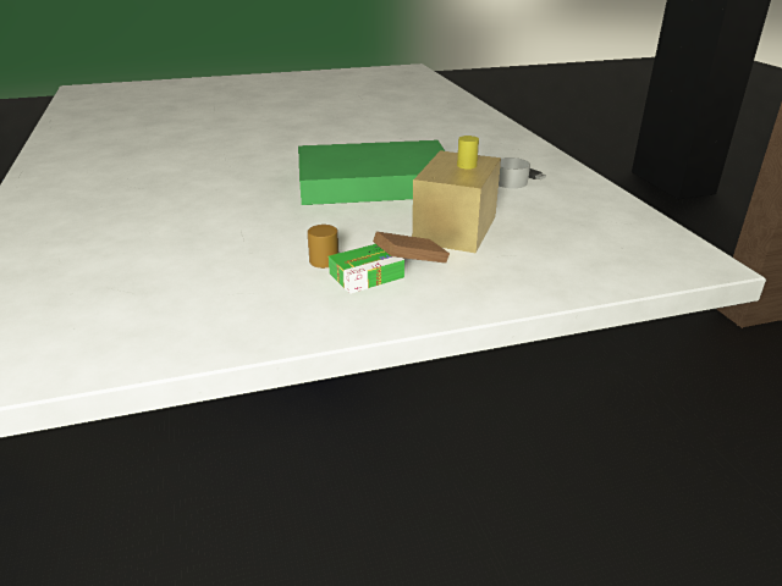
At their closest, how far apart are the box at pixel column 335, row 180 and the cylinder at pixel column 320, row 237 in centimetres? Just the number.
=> 14.2
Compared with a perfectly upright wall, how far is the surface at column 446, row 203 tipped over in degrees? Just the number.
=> 0
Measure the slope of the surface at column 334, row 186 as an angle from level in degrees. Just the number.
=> 89
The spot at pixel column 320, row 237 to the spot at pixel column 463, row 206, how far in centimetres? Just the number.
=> 16.0
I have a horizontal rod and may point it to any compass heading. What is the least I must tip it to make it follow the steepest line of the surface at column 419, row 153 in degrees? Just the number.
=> 0
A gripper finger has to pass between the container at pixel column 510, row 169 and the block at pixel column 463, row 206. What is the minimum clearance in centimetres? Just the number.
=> 10.0
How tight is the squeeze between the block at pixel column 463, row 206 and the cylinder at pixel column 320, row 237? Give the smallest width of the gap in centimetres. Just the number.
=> 9.2
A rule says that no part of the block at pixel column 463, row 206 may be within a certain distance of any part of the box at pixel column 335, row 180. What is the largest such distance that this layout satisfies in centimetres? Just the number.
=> 3.3
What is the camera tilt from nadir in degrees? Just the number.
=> 59
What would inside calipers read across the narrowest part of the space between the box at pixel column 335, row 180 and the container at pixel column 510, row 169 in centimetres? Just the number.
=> 6.2
